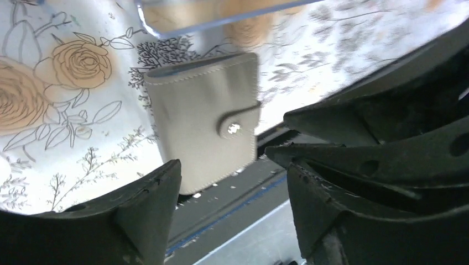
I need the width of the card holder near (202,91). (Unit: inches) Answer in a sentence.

The width of the card holder near (202,91) is 3.2 inches.

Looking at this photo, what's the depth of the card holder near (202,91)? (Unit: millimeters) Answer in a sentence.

The camera is separated from the card holder near (202,91) by 157 millimeters.

